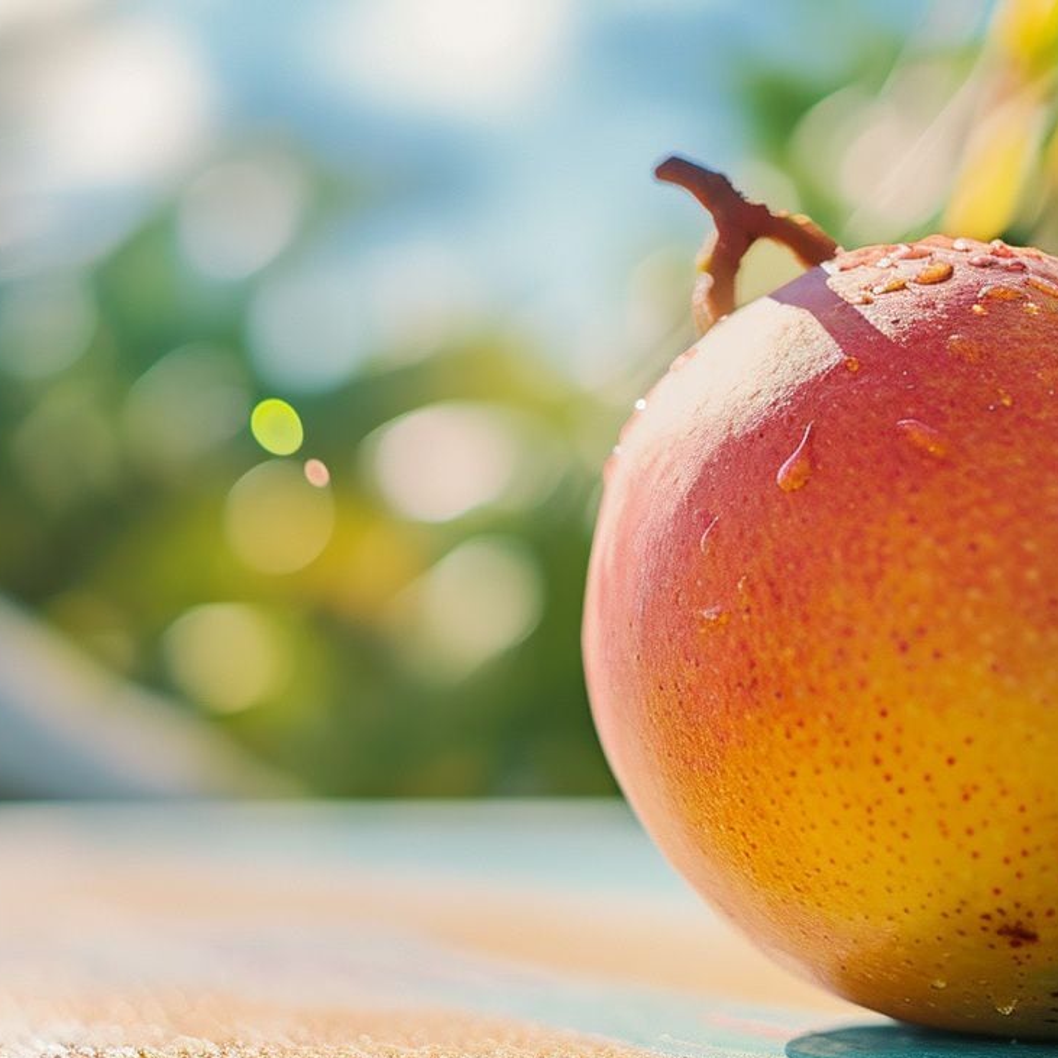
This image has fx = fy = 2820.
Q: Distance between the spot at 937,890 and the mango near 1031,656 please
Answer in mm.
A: 27
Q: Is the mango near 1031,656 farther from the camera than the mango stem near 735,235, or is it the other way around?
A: mango stem
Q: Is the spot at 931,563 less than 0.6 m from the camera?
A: yes
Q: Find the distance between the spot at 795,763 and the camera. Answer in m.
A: 0.298
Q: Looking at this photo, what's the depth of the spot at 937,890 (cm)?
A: 29.7
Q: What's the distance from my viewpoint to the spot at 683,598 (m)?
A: 0.307
